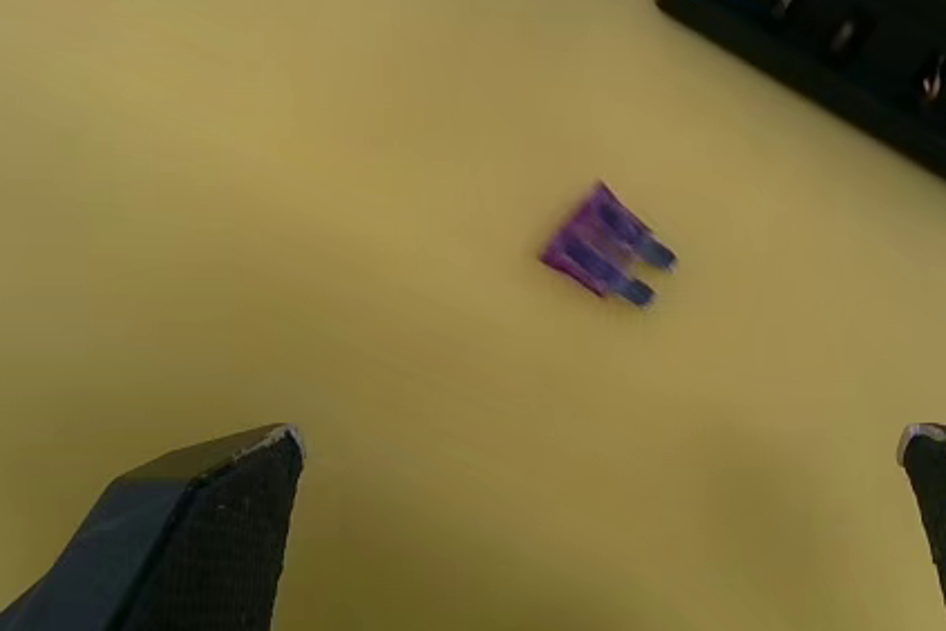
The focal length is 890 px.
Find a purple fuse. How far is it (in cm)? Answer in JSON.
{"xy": [604, 240], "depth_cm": 14.8}
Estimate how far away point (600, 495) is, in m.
0.125
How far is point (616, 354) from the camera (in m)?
0.139
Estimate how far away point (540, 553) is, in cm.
11.7
